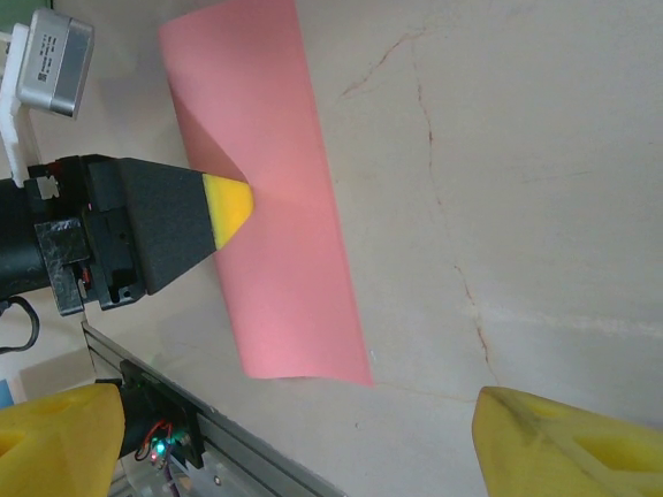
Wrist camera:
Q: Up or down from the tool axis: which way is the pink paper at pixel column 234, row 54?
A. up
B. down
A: A. up
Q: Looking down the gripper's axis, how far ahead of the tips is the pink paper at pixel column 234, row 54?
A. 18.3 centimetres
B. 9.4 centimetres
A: A. 18.3 centimetres
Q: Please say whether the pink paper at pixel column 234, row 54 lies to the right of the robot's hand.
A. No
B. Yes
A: A. No
